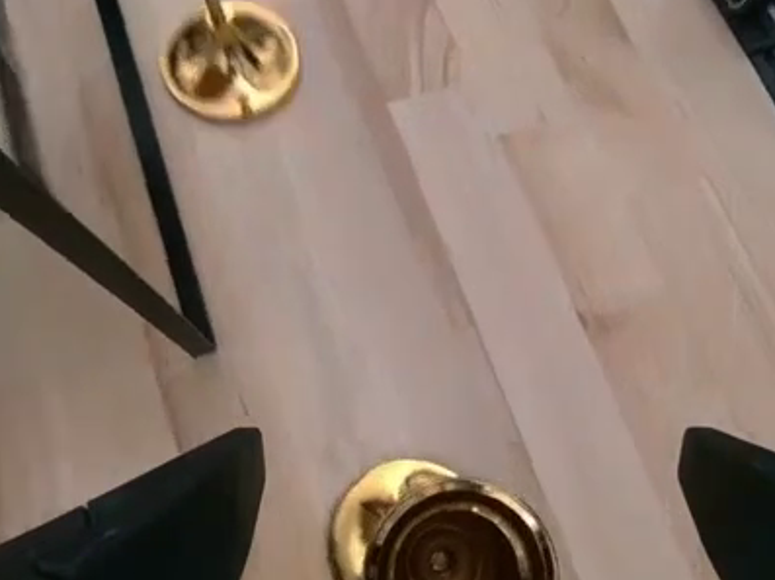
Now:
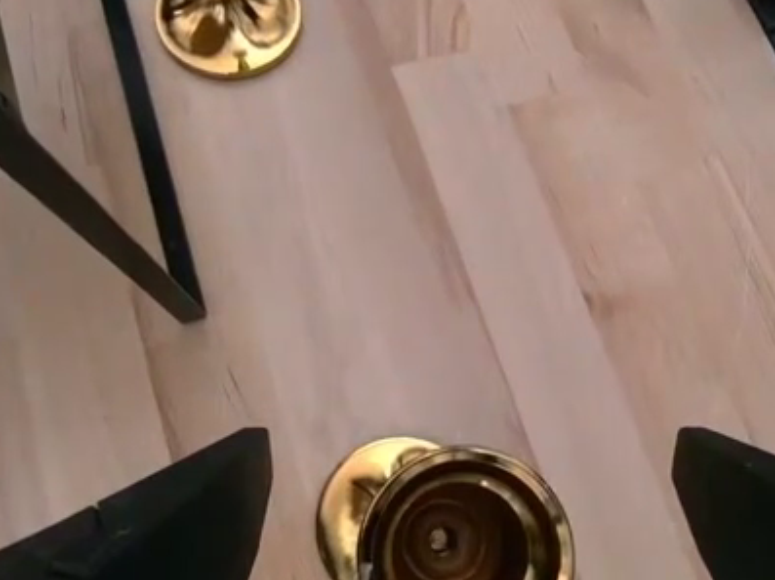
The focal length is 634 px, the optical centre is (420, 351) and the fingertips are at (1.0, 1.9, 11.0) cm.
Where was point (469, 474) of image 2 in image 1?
[463, 502]
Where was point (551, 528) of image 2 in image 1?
[537, 551]
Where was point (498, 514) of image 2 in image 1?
[492, 538]
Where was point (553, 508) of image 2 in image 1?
[538, 533]
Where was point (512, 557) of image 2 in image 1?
[505, 577]
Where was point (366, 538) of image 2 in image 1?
[370, 562]
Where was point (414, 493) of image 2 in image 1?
[415, 519]
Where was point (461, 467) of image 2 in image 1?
[455, 496]
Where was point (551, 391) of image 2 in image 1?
[550, 409]
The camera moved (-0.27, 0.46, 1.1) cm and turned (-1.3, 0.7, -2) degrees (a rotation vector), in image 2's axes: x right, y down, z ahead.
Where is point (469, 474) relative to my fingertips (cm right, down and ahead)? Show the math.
Same point in image 1: (463, 502)
Lens distortion: small
Without the rotation = (463, 502) rotated by (1.3, -0.7, 2) degrees = (450, 488)
Shift in x = 450 - 469 = -19 px
Pixels from centre = 450 - 420 = 30 px
Depth = (focal length * move right - pixels from centre * move ahead) / shift = (634 * (-0.27) - 30 * 1.1) / (-19) = (-171.18 - 33) / (-19) = -204.18 / (-19) = 10.7 cm
Right of the camera = (x - centre x) * depth / focal length = (469 - 420) * 10.7 / 634 = 0.8 cm
Down from the camera = (y - centre y) * depth / focal length = (474 - 351) * 10.7 / 634 = 2.1 cm
From the fingertips = (right, down, depth) - fingertips = (0.8, 2.1, 10.7) - (1.0, 1.9, 11.0) = (-0.2, 0.2, -0.3) cm
Would the fingertips close on that exact spot? yes
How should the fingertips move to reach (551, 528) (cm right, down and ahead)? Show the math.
Same point in image 1: (537, 551)
Lens distortion: small
Without the rotation = (537, 551) rotated by (1.3, -0.7, 2) degrees = (521, 539)
Shift in x = 521 - 551 = -30 px
Pixels from centre = 521 - 420 = 101 px
Depth = (focal length * move right - pixels from centre * move ahead) / shift = (634 * (-0.27) - 101 * 1.1) / (-30) = (-171.18 - 111.1) / (-30) = -282.28 / (-30) = 9.4 cm
Right of the camera = (x - centre x) * depth / focal length = (551 - 420) * 9.4 / 634 = 1.9 cm
Down from the camera = (y - centre y) * depth / focal length = (528 - 351) * 9.4 / 634 = 2.6 cm
From the fingertips = (right, down, depth) - fingertips = (1.9, 2.6, 9.4) - (1.0, 1.9, 11.0) = (0.9, 0.7, -1.6) cm
Would the fingertips close on that exact spot? yes
